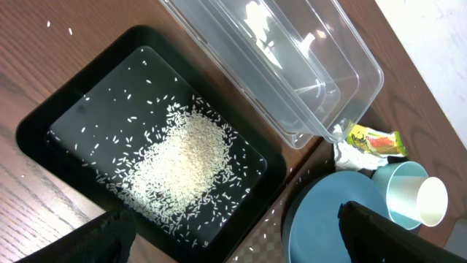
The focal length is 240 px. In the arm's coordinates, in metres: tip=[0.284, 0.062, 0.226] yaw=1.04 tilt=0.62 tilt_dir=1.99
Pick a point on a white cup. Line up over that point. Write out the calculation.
White cup: pixel (417, 193)
Where the gripper would land: (166, 162)
Offset right in the picture ≈ 0.365 m
Offset up in the picture ≈ -0.049 m
Picture right, in the arm's axes = (cos(yaw), sin(yaw)) = (cos(1.04), sin(1.04)) = (0.506, 0.862)
Picture up, in the arm's axes = (-sin(yaw), cos(yaw)) = (-0.862, 0.506)
Move = offset right × picture right + offset up × picture up = 0.365 × (0.506, 0.862) + (-0.049) × (-0.862, 0.506) = (0.227, 0.290) m
New position = tip + move = (0.284, 0.062) + (0.227, 0.290) = (0.511, 0.352) m
Distance to move = √(0.227² + 0.290²) = 0.368 m
Already lined up (within 0.02 m)? 0.368 ≥ 0.02, so no
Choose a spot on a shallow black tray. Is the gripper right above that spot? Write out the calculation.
Shallow black tray: pixel (59, 115)
Where the gripper would land: (166, 162)
Offset right in the picture ≈ -0.119 m
Offset up in the picture ≈ 0.055 m
Picture right, in the arm's axes = (cos(yaw), sin(yaw)) = (cos(1.04), sin(1.04)) = (0.506, 0.862)
Picture up, in the arm's axes = (-sin(yaw), cos(yaw)) = (-0.862, 0.506)
Move = offset right × picture right + offset up × picture up = -0.119 × (0.506, 0.862) + 0.055 × (-0.862, 0.506) = (-0.108, -0.075) m
New position = tip + move = (0.284, 0.062) + (-0.108, -0.075) = (0.176, -0.013) m
Distance to move = √((-0.108)² + (-0.075)²) = 0.131 m
Lined up (within 0.02 m)? 0.131 ≥ 0.02, so no
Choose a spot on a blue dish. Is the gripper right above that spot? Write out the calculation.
Blue dish: pixel (311, 237)
Where the gripper would land: (166, 162)
Offset right in the picture ≈ 0.235 m
Offset up in the picture ≈ -0.130 m
Picture right, in the arm's axes = (cos(yaw), sin(yaw)) = (cos(1.04), sin(1.04)) = (0.506, 0.862)
Picture up, in the arm's axes = (-sin(yaw), cos(yaw)) = (-0.862, 0.506)
Move = offset right × picture right + offset up × picture up = 0.235 × (0.506, 0.862) + (-0.130) × (-0.862, 0.506) = (0.231, 0.137) m
New position = tip + move = (0.284, 0.062) + (0.231, 0.137) = (0.515, 0.199) m
Distance to move = √(0.231² + 0.137²) = 0.269 m
Lined up (within 0.02 m)? 0.269 ≥ 0.02, so no
